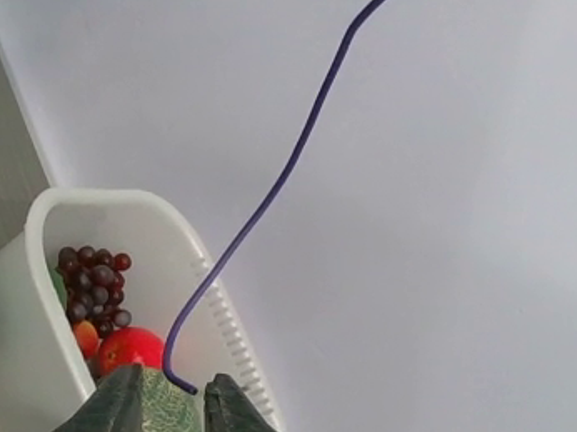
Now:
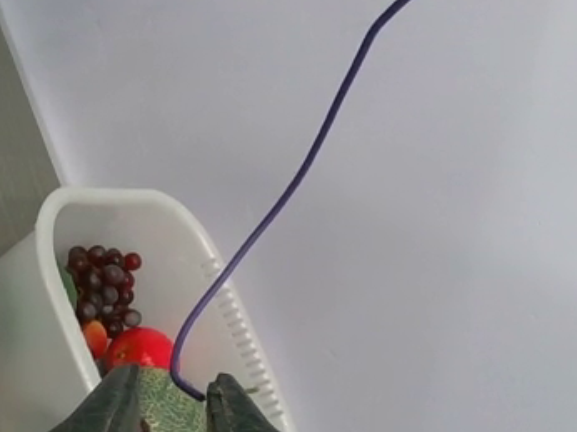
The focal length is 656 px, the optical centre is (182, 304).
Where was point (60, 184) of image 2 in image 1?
[49, 185]
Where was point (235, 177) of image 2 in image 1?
[224, 177]
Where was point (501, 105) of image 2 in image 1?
[485, 104]
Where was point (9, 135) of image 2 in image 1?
out of view
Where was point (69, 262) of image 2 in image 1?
[59, 263]
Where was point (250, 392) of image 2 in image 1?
[245, 392]
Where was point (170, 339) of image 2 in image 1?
[161, 339]
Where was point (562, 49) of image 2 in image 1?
[544, 48]
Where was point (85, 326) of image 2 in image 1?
[76, 326]
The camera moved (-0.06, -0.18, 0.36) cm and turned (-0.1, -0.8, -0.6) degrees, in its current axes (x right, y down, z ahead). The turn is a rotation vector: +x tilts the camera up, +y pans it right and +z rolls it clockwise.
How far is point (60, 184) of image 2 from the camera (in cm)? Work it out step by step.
Same point in image 1: (49, 185)
Lens distortion: small
Without the rotation = (49, 185) rotated by (0.1, 0.8, 0.6) degrees = (60, 183)
Parallax in y = 183 - 184 = -1 px, too small to triangulate
Estimated depth: about 79.2 cm
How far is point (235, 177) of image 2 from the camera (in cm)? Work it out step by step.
Same point in image 1: (224, 177)
Lens distortion: small
Without the rotation = (224, 177) rotated by (0.1, 0.8, 0.6) degrees = (235, 176)
Parallax in y = 176 - 177 = -1 px, too small to triangulate
Estimated depth: about 71.7 cm
